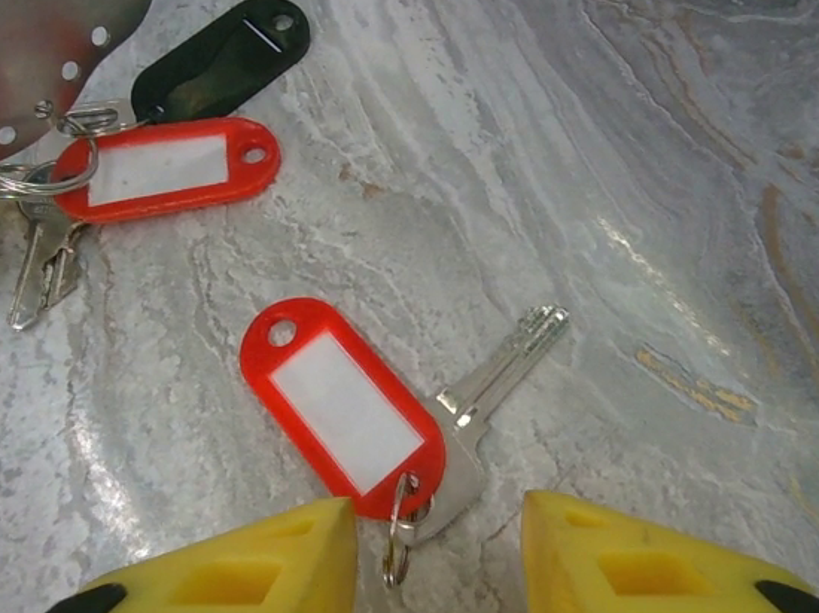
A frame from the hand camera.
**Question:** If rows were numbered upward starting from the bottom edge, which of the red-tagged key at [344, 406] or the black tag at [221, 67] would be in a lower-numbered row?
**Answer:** the red-tagged key

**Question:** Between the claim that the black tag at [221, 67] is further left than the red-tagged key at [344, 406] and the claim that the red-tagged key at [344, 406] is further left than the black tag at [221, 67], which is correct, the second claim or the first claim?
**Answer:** the first claim

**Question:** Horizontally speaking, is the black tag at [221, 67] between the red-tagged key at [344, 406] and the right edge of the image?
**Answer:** no

